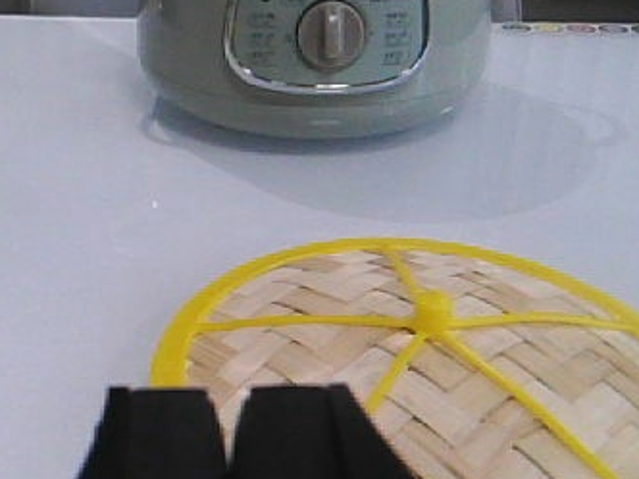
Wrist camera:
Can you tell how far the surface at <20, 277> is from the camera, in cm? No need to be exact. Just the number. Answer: 47
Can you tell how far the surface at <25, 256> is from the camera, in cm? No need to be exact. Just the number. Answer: 49
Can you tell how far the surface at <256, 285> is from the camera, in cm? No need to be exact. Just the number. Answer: 43
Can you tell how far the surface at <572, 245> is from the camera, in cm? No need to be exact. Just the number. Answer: 53
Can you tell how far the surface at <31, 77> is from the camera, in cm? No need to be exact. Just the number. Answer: 73
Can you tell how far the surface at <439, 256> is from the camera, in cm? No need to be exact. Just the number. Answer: 47
